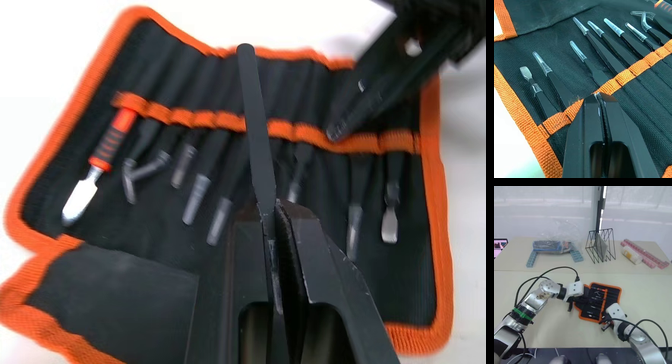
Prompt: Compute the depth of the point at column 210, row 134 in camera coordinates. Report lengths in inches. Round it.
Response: 7

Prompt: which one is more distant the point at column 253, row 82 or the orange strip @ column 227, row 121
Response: orange strip @ column 227, row 121

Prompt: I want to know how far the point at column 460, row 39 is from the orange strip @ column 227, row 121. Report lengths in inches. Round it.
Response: 5

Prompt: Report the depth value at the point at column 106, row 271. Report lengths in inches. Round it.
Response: 5

